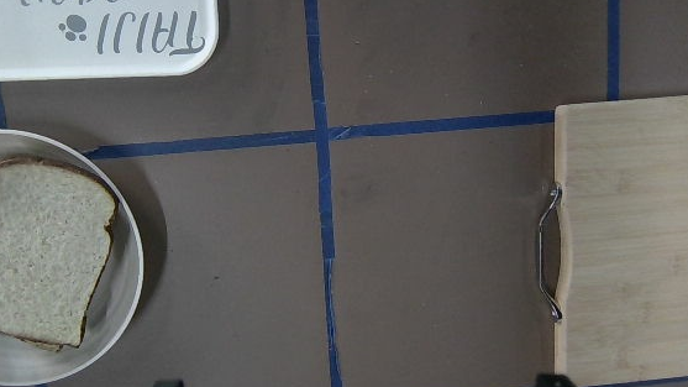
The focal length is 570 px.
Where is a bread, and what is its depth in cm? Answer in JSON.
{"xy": [27, 256], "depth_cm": 41.6}
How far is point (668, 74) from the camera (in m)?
0.459
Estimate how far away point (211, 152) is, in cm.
45.0
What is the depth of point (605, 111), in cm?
44.6
